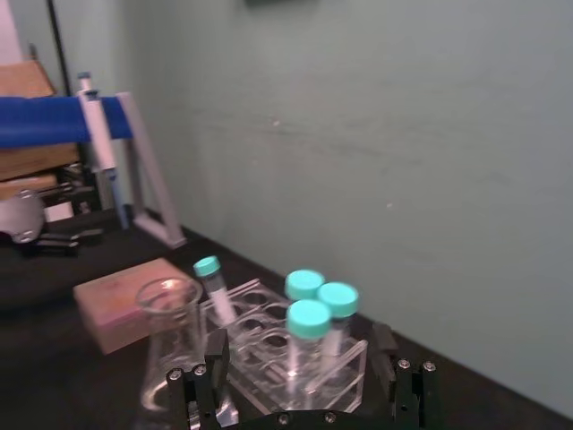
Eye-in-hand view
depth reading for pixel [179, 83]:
41.8 in.
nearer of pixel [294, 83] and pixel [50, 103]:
Pixel [50, 103].
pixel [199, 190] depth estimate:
45.1 in.
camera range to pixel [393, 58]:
23.8 in.
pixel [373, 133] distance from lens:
26.4 in.
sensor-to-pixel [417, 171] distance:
24.8 in.
